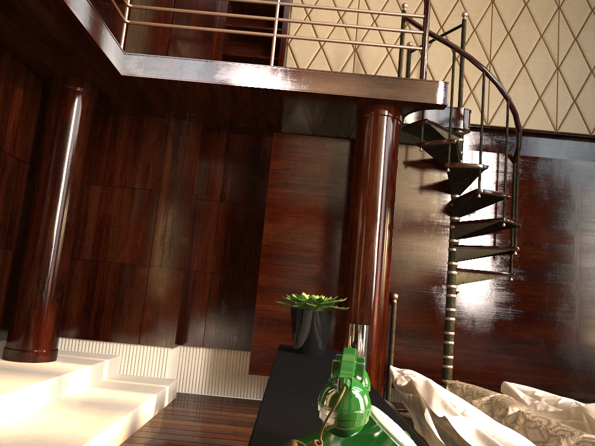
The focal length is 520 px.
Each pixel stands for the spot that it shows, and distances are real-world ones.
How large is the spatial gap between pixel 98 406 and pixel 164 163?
2.00 m

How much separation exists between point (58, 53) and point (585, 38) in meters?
4.36

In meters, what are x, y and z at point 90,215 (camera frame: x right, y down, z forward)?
(-1.66, -0.06, 4.12)

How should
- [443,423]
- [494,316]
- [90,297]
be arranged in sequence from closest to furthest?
[443,423] < [494,316] < [90,297]

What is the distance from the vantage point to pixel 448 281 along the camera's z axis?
374cm

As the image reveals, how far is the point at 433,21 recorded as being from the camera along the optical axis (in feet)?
15.2

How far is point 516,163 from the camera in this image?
3872 mm

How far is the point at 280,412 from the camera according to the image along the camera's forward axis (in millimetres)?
812

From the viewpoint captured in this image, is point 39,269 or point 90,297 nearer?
point 39,269

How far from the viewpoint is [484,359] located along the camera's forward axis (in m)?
3.67

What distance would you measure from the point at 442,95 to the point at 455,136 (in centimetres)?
49

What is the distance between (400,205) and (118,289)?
2.27 meters

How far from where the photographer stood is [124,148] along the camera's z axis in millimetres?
4200

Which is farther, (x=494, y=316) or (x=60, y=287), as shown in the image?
(x=494, y=316)

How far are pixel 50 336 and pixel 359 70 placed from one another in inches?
128

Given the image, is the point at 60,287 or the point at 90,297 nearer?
the point at 60,287

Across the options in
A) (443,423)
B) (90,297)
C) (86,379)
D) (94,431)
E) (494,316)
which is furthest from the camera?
(90,297)

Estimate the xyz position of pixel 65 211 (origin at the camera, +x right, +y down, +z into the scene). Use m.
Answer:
(-1.57, -0.08, 3.48)

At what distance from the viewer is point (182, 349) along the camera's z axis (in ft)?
13.9

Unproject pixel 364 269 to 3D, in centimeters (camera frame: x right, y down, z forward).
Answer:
(44, 31, 338)

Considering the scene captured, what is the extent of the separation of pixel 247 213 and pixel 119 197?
104 centimetres

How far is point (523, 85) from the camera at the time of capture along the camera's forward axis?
4560 millimetres

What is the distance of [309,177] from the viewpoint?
12.6 feet
